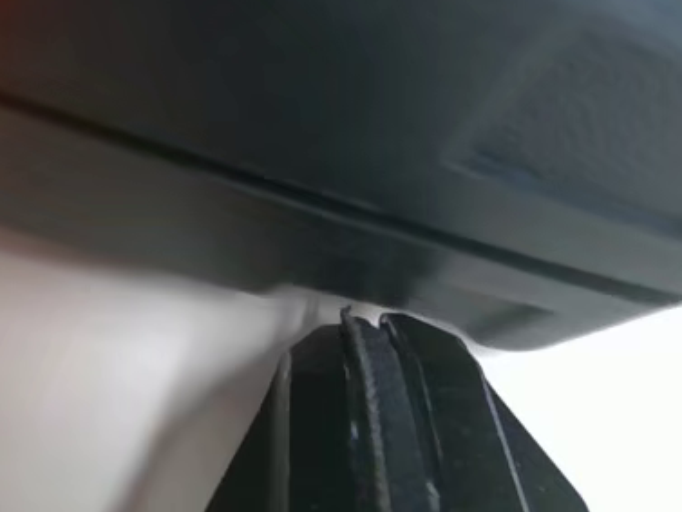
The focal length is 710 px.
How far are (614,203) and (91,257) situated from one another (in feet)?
0.19

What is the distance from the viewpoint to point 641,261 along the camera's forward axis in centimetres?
8.2

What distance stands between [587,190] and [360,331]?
2.6 cm

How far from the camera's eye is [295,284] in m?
0.09

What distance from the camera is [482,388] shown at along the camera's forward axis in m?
0.07

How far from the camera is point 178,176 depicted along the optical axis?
6.6 centimetres

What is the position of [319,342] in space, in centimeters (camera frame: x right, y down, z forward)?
(-0.3, 0.9, 7.6)

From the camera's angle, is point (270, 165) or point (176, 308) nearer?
point (270, 165)

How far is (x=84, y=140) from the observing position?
0.202ft

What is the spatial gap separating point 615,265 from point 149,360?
0.183 feet

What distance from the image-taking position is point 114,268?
3.33 inches

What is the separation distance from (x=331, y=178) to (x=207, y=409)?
3.5 cm

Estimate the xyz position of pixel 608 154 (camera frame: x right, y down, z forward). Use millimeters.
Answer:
(25, -10, 67)

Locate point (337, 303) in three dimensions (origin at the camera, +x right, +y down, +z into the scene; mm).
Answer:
(-1, 6, 93)

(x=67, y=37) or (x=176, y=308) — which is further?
(x=176, y=308)

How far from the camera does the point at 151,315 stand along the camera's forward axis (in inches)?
3.36

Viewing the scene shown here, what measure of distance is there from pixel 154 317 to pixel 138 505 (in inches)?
0.85

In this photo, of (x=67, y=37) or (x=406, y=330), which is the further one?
(x=406, y=330)

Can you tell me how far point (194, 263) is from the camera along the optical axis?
84 mm

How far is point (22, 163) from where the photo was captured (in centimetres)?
6.5
